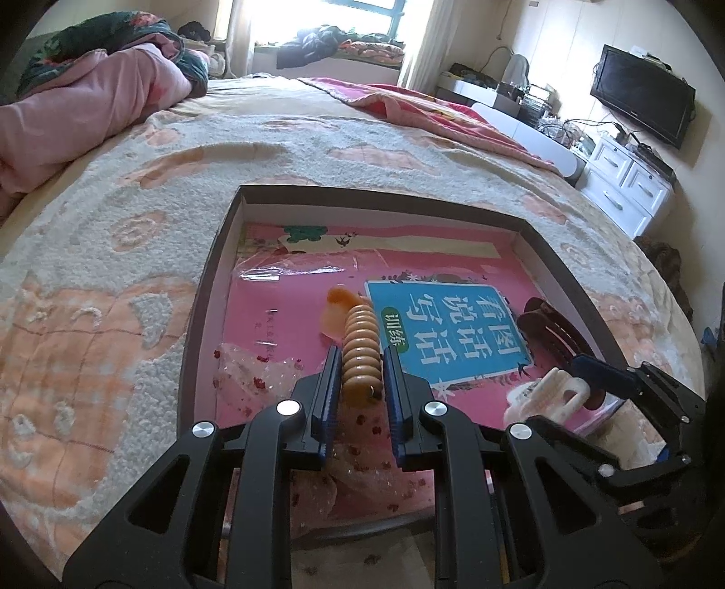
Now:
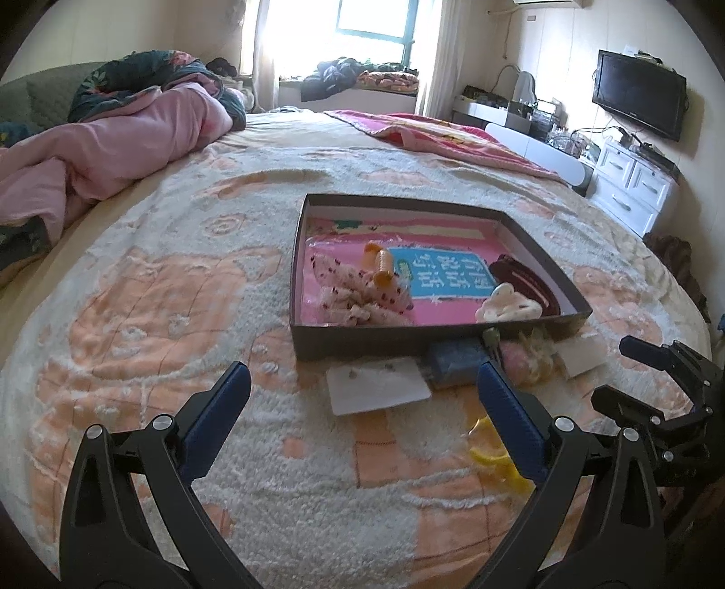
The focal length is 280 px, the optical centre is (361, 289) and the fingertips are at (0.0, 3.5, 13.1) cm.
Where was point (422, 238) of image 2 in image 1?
[417, 260]
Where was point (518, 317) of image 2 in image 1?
[567, 420]
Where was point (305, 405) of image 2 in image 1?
out of view
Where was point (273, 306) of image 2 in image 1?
[174, 406]
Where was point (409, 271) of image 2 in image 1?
[402, 331]
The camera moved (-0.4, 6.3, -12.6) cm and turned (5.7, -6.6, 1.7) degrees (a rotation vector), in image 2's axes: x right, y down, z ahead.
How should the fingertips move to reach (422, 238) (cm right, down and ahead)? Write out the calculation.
In image 1: (417, 260)
Lens distortion: small
Corrected for the turn = (417, 260) rotated by (-5.7, 6.6, -1.7) degrees = (451, 285)
Disparity in y = 285 − 238 = 47 px
Pixels from centre = 285 − 289 = -4 px
Depth = (focal length × move down − pixels from centre × move ahead) ÷ disparity = (280 × 6.3 − (-4) × (-12.6)) ÷ 47 = (1764 − 50.4) ÷ 47 = 1713.6 ÷ 47 = 36.5 cm
Right of the camera ≈ 8.1 cm
Down from the camera ≈ -6.7 cm
From the fingertips = (right, down, depth) − fingertips = (8.1, -6.7, 36.5) − (0.0, 3.5, 13.1) = (8.1, -10.2, 23.4) cm
Between the fingers? no
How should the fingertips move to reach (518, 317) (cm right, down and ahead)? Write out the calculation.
In image 1: (567, 420)
Lens distortion: too large to triangulate
Depth by eye ≈ 22.1 cm
Right of the camera ≈ 13.9 cm
Down from the camera ≈ 2.6 cm
From the fingertips = (right, down, depth) − fingertips = (13.9, 2.6, 22.1) − (0.0, 3.5, 13.1) = (13.9, -0.9, 9.0) cm
Between the fingers? no
